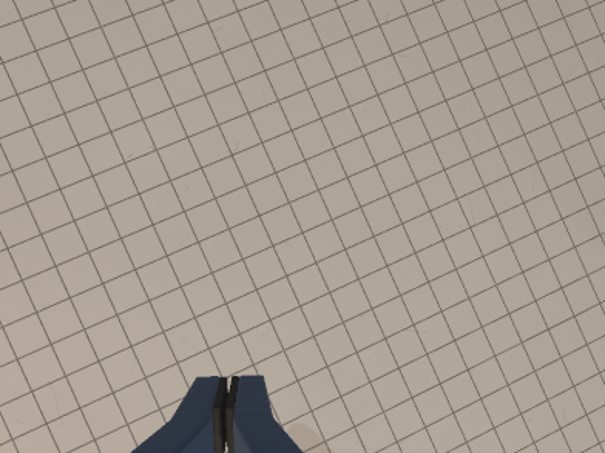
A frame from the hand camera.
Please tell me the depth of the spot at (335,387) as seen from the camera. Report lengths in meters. 0.229
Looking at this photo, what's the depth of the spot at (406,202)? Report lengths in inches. 9.6
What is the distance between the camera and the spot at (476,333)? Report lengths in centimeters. 24.1
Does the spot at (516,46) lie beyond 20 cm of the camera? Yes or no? yes
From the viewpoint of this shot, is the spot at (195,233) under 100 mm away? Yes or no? no
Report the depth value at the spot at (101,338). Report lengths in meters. 0.217
